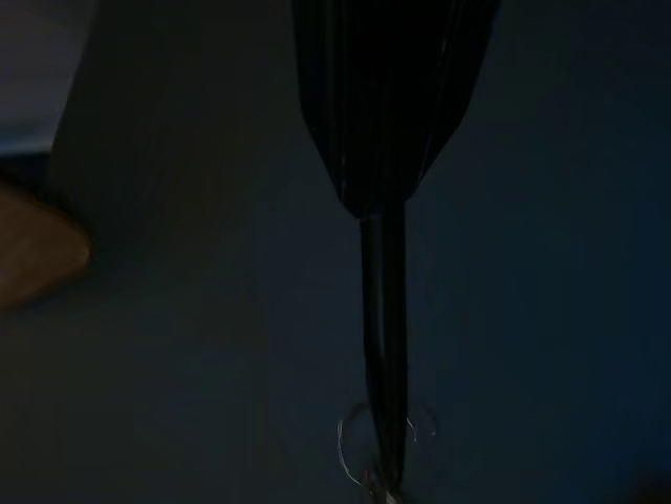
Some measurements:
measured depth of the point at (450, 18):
0.057 m.
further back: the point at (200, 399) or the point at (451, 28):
The point at (200, 399).
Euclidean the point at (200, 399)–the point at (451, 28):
0.197 m.
